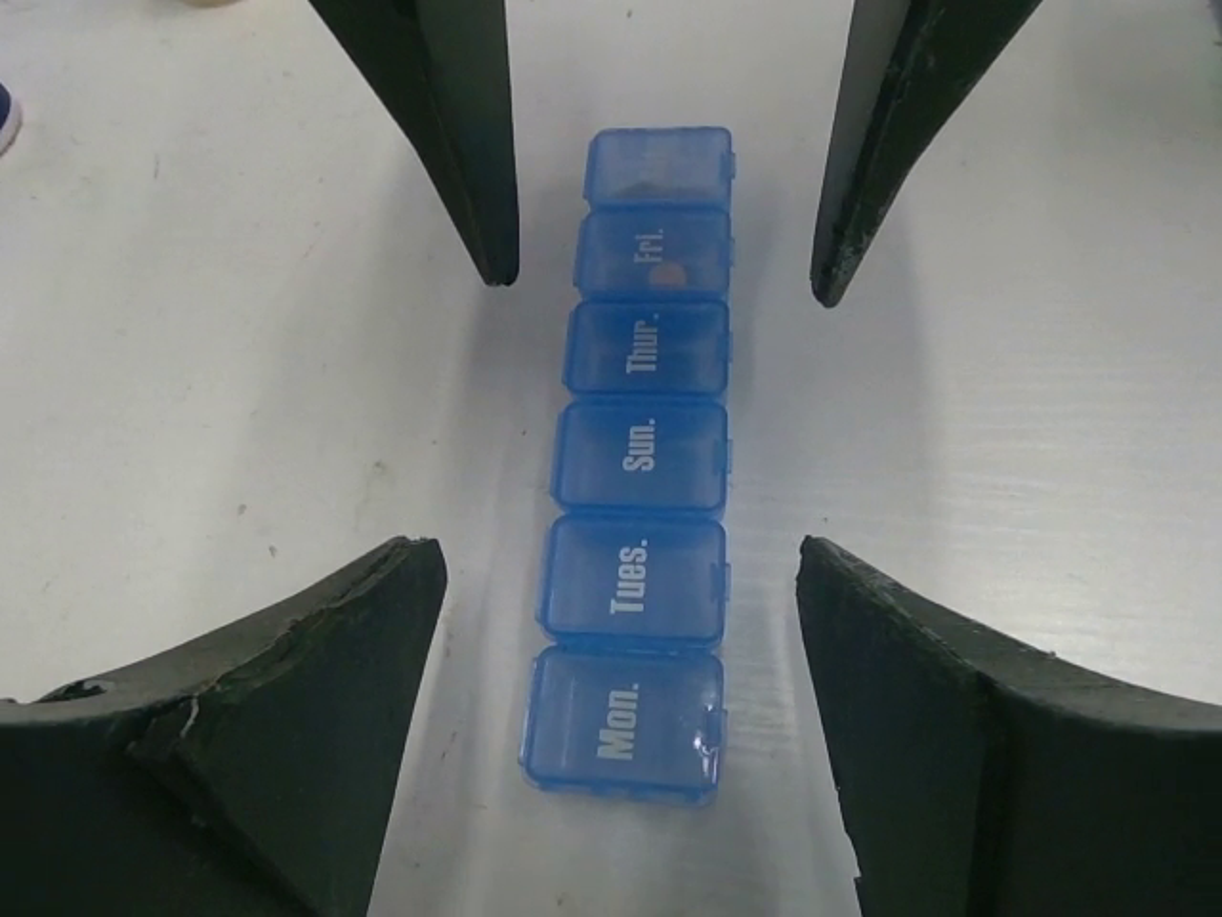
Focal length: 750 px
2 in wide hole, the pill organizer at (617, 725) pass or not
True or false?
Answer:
True.
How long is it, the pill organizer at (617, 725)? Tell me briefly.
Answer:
Roughly 1.6 in.
